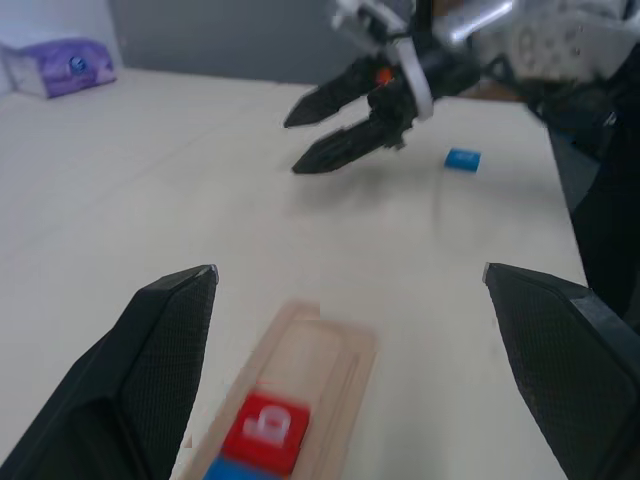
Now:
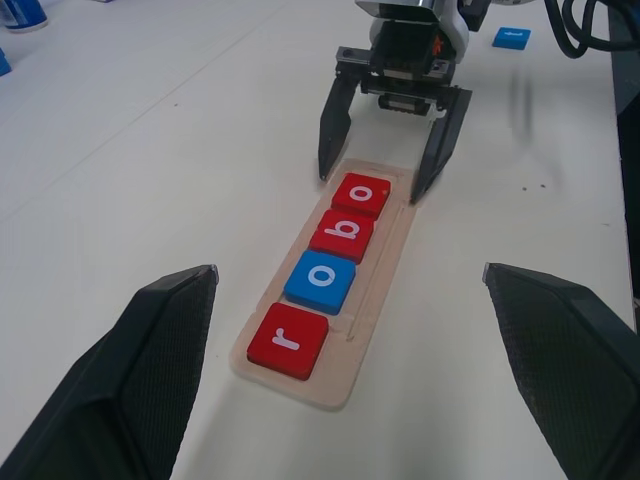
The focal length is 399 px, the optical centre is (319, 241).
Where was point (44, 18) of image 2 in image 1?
out of view
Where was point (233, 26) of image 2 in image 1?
[176, 131]
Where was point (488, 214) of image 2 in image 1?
[453, 391]
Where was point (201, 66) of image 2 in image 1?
[131, 175]
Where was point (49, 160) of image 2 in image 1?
out of view
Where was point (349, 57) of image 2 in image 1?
moved
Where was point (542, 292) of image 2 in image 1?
on the gripper
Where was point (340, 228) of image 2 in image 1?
[262, 422]
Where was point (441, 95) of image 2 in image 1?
moved
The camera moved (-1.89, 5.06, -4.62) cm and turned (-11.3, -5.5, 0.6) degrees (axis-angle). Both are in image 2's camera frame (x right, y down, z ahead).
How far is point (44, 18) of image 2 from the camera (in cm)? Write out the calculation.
Same point in image 1: out of view, so can't triangulate
Depth by eye: about 56.4 cm
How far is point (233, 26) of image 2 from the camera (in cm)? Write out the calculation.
Same point in image 1: (176, 131)
Lens distortion: small
Corrected for the turn = (176, 131) rotated by (11.3, 5.5, -0.6) degrees = (207, 47)
Shift in x = 207 - 233 = -26 px
Pixels from centre = 207 - 319 = -112 px
Depth = (focal length * move right - pixels from centre * move ahead) / shift = (399 * (-1.89) - (-112) * (-4.62)) / (-26) = (-754.11 - 517.44) / (-26) = -1271.55 / (-26) = 48.9 cm
